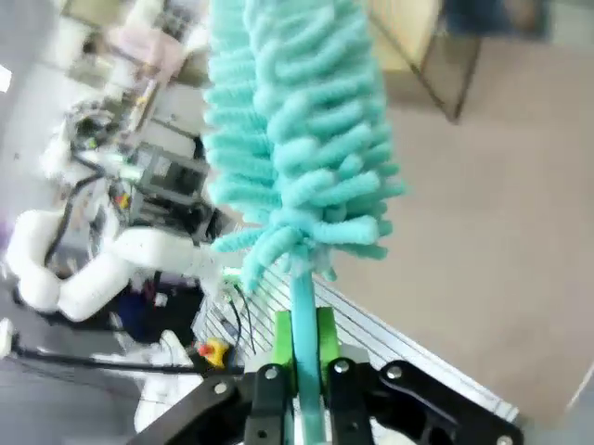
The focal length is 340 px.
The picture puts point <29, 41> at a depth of 322.5 cm.
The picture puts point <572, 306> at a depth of 34.4 cm.
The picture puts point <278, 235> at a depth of 10.8 cm.
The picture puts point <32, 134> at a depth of 401.3 cm.
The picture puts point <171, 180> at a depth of 269.3 cm.
